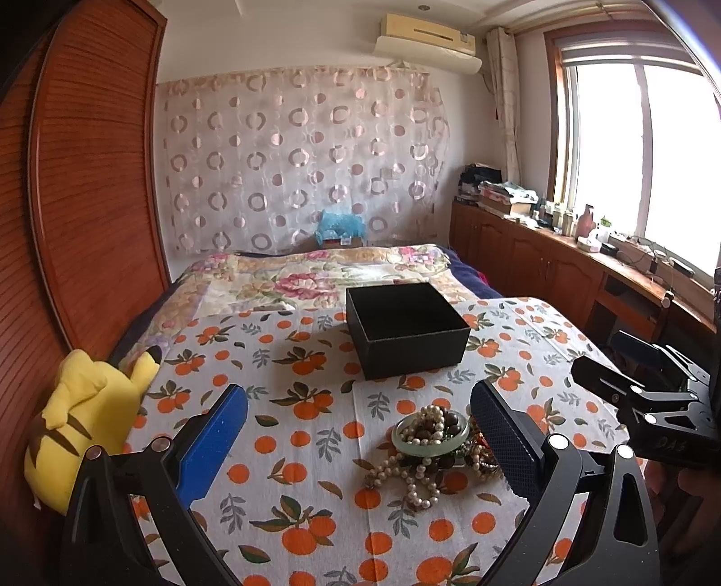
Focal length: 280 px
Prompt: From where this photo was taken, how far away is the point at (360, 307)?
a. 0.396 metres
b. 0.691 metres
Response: a

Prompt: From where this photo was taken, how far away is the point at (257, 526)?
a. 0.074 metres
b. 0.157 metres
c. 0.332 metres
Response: b

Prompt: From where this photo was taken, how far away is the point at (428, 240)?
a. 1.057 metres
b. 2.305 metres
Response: b

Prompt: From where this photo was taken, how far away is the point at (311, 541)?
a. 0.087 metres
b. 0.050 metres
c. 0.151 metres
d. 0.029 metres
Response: c

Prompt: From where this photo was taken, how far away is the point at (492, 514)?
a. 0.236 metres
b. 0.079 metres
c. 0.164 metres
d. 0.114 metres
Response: c

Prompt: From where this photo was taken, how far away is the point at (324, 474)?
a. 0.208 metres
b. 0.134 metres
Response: a

